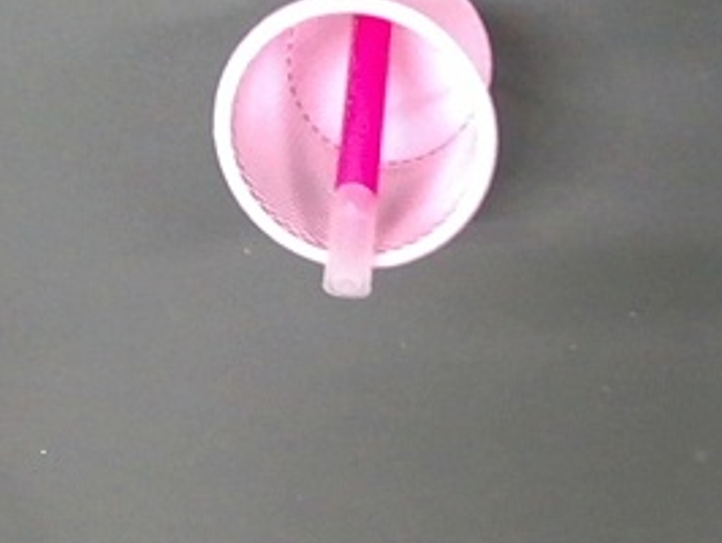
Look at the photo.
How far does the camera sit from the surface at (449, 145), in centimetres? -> 42.4 centimetres
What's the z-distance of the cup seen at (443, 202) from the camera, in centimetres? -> 36.7 centimetres
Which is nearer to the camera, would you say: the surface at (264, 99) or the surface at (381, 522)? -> the surface at (264, 99)
